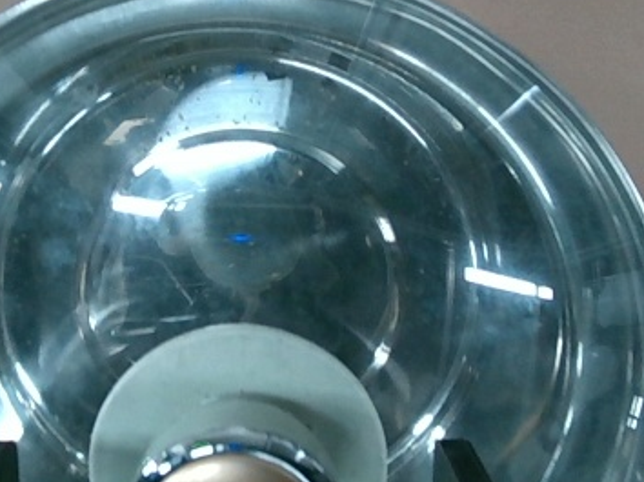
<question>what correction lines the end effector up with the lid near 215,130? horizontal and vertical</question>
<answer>0.7cm to the left and 7.5cm up, roughly.</answer>
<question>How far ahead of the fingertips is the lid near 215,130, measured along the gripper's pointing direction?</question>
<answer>6.5cm along the approach axis.</answer>
